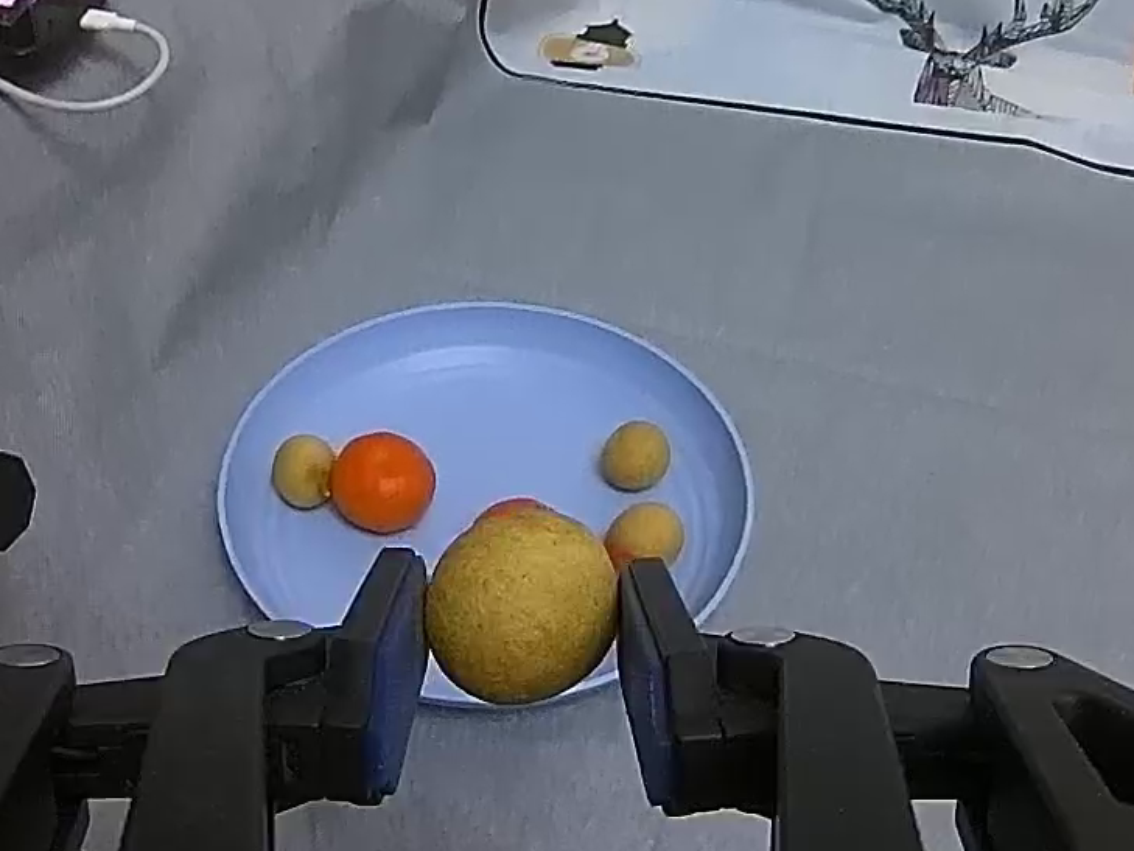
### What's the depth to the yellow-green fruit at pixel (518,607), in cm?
12.5

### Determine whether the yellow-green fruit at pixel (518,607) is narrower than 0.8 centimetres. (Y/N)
N

